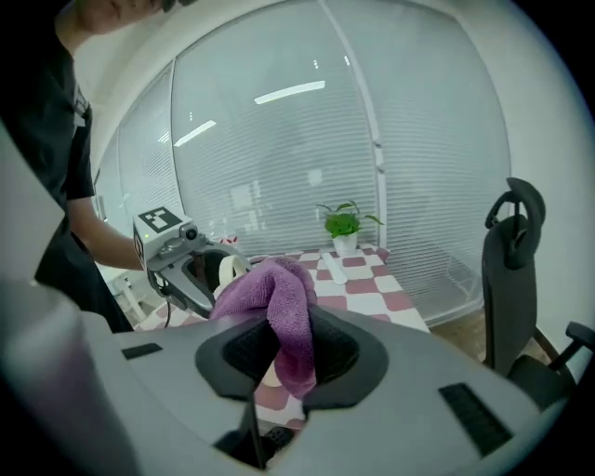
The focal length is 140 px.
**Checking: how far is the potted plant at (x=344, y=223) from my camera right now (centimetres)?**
Roughly 51.6 cm.

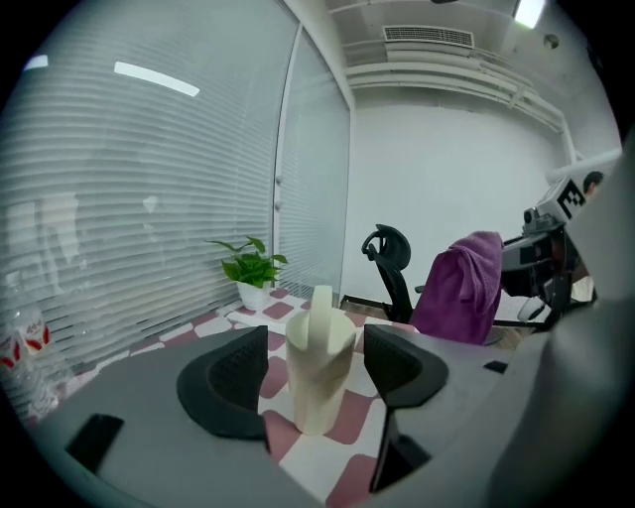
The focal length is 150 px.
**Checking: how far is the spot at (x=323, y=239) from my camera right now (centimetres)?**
Roughly 113.4 cm.

